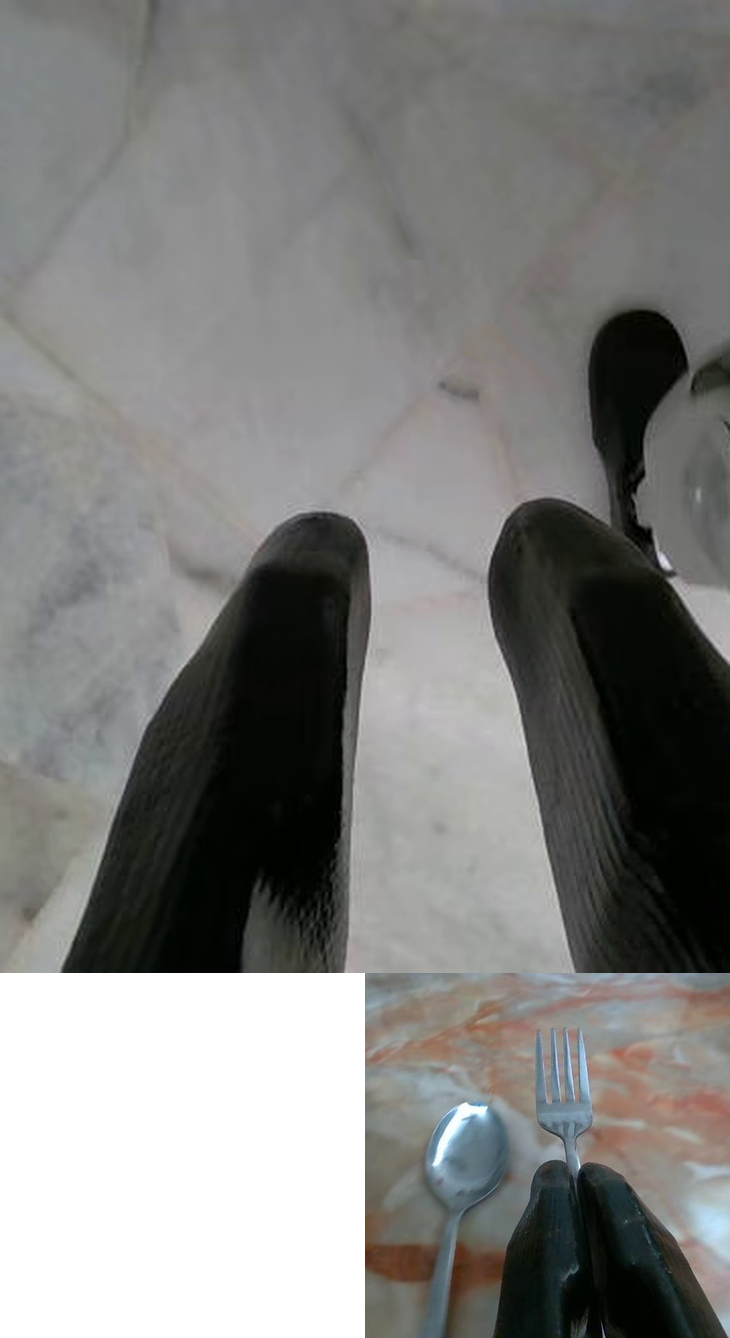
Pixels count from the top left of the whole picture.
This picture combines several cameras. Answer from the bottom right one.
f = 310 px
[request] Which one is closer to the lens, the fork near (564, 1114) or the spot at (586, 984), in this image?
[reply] fork near (564, 1114)
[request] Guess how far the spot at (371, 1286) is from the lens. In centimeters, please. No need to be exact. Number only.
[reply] 11
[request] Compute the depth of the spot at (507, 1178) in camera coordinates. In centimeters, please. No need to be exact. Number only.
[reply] 15
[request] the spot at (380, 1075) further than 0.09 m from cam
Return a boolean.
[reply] True
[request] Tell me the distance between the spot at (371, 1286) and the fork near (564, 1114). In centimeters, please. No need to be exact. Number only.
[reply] 10
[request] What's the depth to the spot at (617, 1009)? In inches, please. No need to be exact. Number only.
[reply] 12
